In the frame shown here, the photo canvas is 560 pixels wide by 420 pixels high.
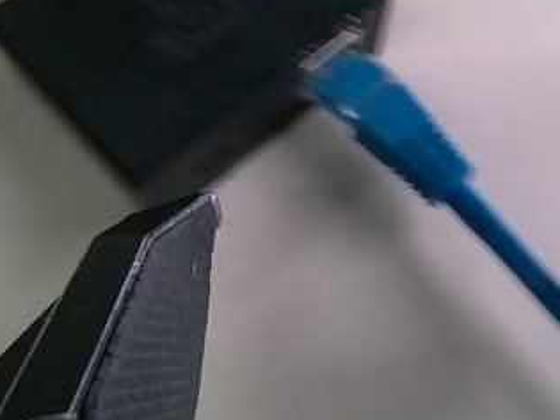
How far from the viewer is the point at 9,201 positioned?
0.129 meters

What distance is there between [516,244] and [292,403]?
0.044m

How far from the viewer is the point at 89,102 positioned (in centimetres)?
11.4

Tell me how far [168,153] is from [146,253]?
0.118ft

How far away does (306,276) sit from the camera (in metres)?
0.120

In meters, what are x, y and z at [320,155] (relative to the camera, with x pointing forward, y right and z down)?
(0.132, 0.008, -0.010)

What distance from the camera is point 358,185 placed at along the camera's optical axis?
0.422 feet

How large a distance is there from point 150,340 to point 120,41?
0.062m

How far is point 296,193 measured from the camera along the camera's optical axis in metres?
0.128

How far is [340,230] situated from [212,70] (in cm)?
3.5

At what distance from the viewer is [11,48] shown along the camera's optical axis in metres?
0.119

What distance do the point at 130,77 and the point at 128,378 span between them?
0.061 meters

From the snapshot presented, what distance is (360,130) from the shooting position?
117 millimetres

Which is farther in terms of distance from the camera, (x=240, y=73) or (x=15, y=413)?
(x=240, y=73)

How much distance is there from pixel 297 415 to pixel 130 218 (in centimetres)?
4.2

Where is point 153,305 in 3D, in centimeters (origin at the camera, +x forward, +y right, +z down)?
(7.6, -1.3, 1.0)

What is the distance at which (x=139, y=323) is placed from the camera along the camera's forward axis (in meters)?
0.072

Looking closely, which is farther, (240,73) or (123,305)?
(240,73)

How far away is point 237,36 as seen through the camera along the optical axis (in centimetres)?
11.9

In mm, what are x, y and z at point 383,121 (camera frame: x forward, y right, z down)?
(115, 17, -15)
